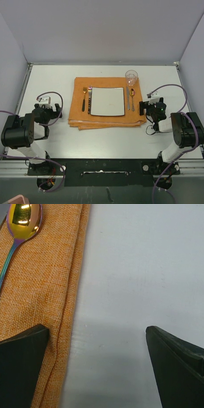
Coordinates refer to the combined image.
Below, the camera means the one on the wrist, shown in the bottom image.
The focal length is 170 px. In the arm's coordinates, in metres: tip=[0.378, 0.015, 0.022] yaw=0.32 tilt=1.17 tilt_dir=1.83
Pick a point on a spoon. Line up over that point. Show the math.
Spoon: at (3, 270)
Going straight down, the gripper lands at: (94, 331)
Offset right in the image: about -0.084 m
Offset up in the image: about 0.051 m
Image right, in the arm's axes = (cos(yaw), sin(yaw)) = (cos(0.32), sin(0.32)) = (0.949, 0.315)
Image up, in the arm's axes = (-sin(yaw), cos(yaw)) = (-0.315, 0.949)
Move = offset right * image right + offset up * image up = -0.084 * (0.949, 0.315) + 0.051 * (-0.315, 0.949) = (-0.096, 0.022) m
New position = tip + move = (0.378, 0.015) + (-0.096, 0.022) = (0.282, 0.037) m
Length of the move = sqrt((-0.096)^2 + 0.022^2) = 0.098 m
Lined up to begin with (within 0.02 m)? 0.098 >= 0.02, so no
